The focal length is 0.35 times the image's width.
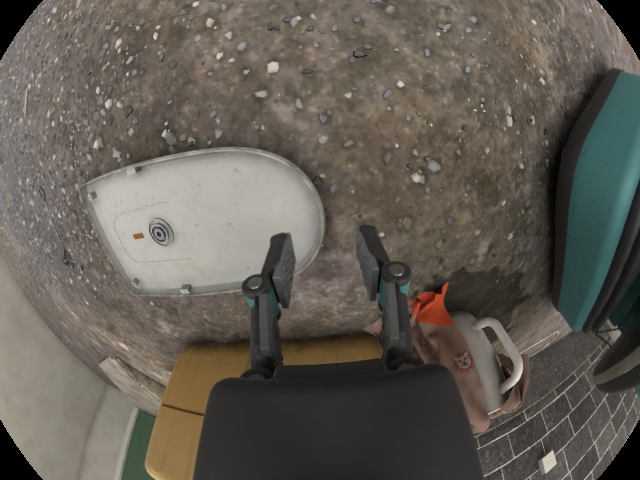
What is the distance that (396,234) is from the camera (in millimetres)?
238

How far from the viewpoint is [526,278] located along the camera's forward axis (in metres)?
0.296

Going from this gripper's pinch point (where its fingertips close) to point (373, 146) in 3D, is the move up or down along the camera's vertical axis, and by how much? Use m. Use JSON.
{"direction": "up", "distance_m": 0.096}

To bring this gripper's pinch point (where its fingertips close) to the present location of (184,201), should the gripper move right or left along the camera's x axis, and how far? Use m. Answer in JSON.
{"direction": "left", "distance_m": 0.151}

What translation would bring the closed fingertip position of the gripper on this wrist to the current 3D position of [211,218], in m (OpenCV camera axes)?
(-0.121, -0.034, 0.084)

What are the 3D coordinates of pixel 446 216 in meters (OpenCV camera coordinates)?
(0.146, -0.027, 0.226)

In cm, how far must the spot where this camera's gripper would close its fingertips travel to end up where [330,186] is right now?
9.4

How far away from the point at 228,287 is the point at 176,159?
166 millimetres

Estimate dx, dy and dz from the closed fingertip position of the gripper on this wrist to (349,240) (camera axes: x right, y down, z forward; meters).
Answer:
(0.029, -0.010, 0.105)

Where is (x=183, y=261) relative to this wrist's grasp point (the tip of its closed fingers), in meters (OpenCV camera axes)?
(-0.182, 0.018, 0.115)

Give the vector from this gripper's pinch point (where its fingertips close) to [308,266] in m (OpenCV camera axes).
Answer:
(-0.017, 0.021, 0.123)

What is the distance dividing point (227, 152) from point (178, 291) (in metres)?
0.216

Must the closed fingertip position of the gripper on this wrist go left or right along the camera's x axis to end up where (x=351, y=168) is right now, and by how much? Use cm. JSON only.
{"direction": "right", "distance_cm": 2.6}

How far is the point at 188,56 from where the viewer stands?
0.425 feet

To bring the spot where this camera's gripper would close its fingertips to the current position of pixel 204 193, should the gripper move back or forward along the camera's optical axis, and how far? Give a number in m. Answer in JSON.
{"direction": "forward", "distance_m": 0.068}

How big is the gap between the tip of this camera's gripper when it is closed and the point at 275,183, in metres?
0.103

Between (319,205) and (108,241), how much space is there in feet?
1.065

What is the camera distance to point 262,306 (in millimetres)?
90

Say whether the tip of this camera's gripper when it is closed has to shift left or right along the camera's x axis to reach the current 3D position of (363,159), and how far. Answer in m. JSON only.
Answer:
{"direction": "right", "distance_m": 0.037}

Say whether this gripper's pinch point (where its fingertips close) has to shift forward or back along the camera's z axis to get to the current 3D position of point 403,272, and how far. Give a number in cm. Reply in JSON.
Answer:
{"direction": "back", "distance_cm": 3.9}
